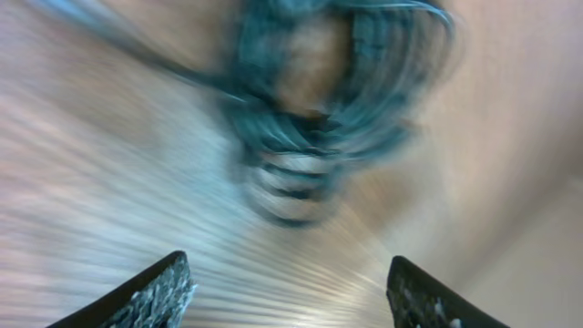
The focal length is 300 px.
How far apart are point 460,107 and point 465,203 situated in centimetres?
17.7

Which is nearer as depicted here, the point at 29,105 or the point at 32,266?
the point at 29,105

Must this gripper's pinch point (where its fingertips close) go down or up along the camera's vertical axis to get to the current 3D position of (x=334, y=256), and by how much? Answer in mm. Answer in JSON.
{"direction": "down", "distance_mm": 37}

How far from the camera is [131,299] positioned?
63 millimetres

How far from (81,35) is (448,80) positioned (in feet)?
0.612

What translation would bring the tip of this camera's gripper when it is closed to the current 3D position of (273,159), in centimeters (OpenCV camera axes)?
(-0.8, -3.6, 4.3)

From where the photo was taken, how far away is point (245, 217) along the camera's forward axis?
14.8 cm

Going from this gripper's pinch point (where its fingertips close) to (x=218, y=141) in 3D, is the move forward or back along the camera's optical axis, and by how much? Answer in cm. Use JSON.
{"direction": "forward", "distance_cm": 2.1}

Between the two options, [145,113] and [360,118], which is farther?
[360,118]

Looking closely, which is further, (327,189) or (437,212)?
(437,212)

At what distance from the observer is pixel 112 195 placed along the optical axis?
10.5cm

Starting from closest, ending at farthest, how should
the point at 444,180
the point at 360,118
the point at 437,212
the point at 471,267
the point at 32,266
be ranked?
the point at 32,266, the point at 360,118, the point at 444,180, the point at 437,212, the point at 471,267

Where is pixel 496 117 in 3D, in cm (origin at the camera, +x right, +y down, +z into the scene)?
(17.7, -4.1, 25.3)

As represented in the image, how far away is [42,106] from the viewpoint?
0.263 ft

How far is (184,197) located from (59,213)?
0.041 metres

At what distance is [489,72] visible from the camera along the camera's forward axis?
0.205 m

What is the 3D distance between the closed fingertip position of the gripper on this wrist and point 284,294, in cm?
13.6

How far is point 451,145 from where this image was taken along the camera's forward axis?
0.235 meters

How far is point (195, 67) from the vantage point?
0.097 meters

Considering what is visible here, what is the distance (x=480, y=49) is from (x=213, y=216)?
18.7 cm

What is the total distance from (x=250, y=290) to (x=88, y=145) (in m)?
0.135

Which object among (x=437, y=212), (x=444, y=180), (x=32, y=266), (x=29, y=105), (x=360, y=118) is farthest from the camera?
(x=437, y=212)

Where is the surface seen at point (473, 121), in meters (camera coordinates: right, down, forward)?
(0.144, -0.034, 0.233)

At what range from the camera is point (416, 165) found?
0.220m

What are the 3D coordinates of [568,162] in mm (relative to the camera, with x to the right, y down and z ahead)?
(520, -4, 549)

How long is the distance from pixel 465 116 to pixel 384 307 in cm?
28.6

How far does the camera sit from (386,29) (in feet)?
0.434
